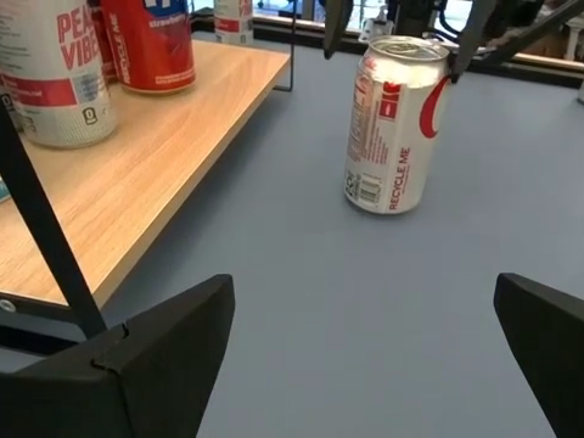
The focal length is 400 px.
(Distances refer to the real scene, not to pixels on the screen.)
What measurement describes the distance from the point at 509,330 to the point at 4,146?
0.156m

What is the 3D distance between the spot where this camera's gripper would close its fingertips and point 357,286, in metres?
0.156

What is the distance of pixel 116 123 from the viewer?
311 millimetres

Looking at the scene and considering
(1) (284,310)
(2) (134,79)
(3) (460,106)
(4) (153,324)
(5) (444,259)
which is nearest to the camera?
(4) (153,324)

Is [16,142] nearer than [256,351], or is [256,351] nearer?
[16,142]

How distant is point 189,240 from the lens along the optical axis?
0.289m

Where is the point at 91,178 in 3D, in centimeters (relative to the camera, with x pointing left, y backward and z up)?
(12.6, -26.1, 2.6)

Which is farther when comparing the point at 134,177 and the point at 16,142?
the point at 134,177

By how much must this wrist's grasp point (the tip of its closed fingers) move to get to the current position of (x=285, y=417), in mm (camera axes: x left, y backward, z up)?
(23, -80, -75)

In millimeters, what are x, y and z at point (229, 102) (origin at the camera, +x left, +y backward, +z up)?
(57, -370, 107)

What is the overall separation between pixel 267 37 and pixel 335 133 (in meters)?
0.369

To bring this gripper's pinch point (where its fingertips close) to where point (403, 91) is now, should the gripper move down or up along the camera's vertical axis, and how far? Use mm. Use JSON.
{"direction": "up", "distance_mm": 104}

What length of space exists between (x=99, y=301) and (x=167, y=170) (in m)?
0.109

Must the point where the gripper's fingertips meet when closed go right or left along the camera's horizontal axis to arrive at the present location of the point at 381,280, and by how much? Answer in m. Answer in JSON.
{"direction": "right", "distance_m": 0.041}

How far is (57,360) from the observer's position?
0.064 metres

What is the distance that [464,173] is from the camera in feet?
1.258

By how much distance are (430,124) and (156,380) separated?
255 millimetres

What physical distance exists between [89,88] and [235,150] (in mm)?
148

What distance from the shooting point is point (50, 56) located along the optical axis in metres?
0.250

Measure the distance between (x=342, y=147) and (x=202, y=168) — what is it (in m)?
0.176

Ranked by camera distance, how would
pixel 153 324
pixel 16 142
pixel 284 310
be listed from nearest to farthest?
pixel 153 324
pixel 16 142
pixel 284 310

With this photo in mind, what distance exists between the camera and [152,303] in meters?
0.242

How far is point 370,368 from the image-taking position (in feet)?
0.694

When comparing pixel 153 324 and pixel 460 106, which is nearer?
pixel 153 324

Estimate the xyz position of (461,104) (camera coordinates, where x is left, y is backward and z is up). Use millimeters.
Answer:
(-235, -526, 160)

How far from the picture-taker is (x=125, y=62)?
1.163ft

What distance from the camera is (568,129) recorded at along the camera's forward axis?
48.0 centimetres
